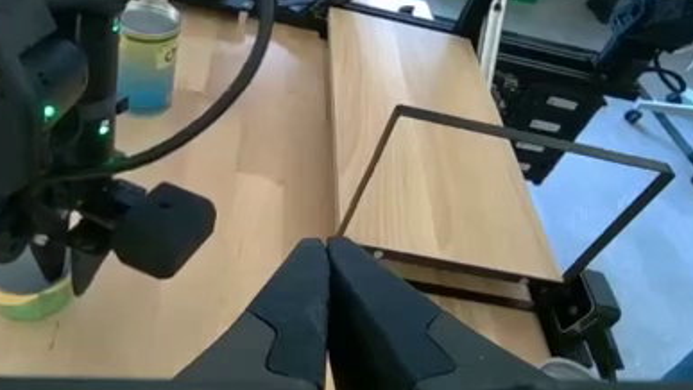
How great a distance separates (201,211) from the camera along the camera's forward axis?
34.1 centimetres

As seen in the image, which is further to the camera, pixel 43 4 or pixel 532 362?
pixel 532 362

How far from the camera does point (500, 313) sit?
1.773 ft

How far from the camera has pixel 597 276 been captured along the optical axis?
1.718ft

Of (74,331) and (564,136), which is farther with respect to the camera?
(564,136)

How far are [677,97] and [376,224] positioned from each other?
9.626 ft

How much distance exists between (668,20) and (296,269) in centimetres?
85.4

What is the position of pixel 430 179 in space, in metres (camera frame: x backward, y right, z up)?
(-0.566, 0.077, 0.015)

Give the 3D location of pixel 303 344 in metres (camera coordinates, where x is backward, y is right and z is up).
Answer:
(-0.066, -0.005, -0.017)

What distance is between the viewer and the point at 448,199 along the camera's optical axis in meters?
0.55

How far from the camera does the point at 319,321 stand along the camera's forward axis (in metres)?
0.07

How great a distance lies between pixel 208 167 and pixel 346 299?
1.595ft

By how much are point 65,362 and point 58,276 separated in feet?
0.19

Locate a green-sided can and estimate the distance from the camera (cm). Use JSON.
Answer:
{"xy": [31, 292], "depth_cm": 37.2}

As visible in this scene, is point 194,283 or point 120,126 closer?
point 194,283

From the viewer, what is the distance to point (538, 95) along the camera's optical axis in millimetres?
900

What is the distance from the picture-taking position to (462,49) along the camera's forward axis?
0.79 metres

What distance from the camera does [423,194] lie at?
548mm
